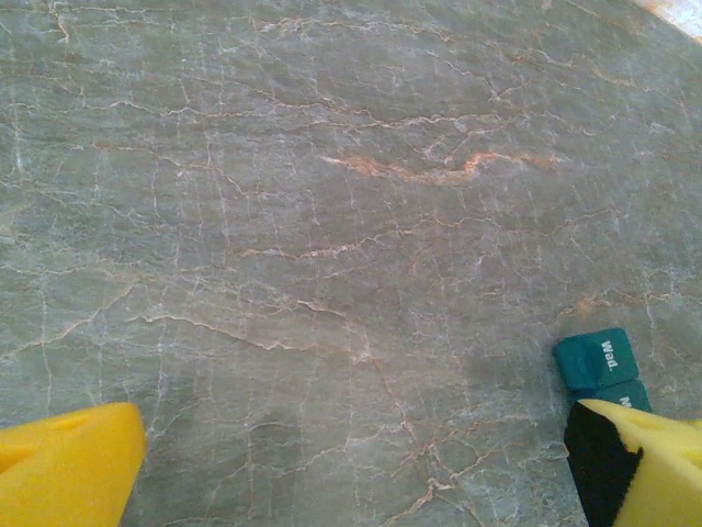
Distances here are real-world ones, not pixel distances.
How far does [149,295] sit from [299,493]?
0.101 m

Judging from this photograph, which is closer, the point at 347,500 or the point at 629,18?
the point at 347,500

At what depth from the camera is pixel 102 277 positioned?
0.170 m

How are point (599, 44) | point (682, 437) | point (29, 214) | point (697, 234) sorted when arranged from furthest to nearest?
point (599, 44) → point (697, 234) → point (29, 214) → point (682, 437)

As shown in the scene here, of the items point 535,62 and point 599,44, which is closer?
point 535,62

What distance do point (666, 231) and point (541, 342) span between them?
0.171m

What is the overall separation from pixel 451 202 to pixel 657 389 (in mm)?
181

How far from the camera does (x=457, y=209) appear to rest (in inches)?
9.94

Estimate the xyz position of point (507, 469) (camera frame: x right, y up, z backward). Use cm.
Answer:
(8.1, -10.2, -21.4)

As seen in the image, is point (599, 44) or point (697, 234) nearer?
point (697, 234)

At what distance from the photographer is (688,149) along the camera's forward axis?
378 mm

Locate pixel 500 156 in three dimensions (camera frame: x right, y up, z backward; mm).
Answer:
(101, 70, -280)

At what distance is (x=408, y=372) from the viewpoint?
209 millimetres

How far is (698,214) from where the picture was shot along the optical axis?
35.3 centimetres

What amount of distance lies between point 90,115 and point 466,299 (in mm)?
202

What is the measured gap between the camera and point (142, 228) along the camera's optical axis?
18.1 cm

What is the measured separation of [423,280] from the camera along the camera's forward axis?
0.748 ft

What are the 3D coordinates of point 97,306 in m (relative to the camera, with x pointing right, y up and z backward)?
(-0.096, -0.016, -0.166)

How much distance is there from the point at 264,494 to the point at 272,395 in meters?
0.038

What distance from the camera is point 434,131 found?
26.4cm

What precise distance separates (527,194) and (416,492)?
0.627ft

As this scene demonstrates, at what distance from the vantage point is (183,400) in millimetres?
168

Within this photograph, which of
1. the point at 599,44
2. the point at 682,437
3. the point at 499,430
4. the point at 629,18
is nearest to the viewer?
the point at 682,437
